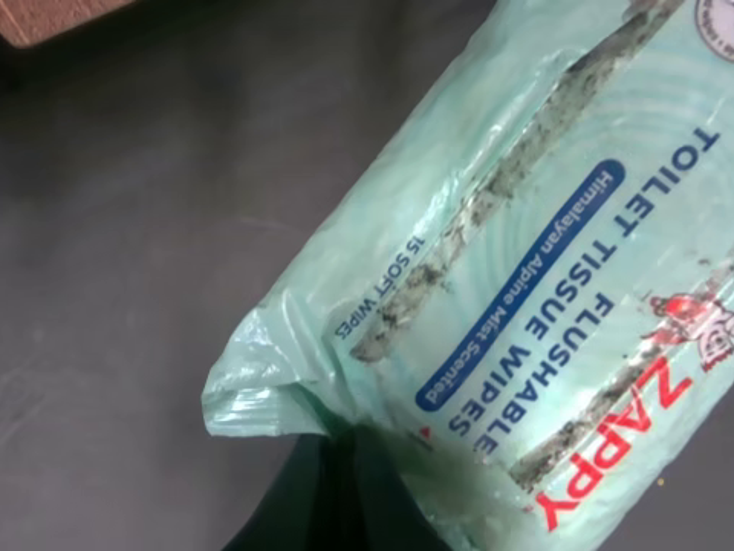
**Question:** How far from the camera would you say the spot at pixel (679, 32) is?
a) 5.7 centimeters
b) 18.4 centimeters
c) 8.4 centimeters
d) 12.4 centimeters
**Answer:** c)

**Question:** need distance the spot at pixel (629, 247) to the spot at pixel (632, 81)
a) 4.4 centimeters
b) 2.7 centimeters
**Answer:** b)

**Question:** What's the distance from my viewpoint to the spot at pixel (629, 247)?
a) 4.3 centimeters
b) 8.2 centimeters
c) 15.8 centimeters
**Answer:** b)

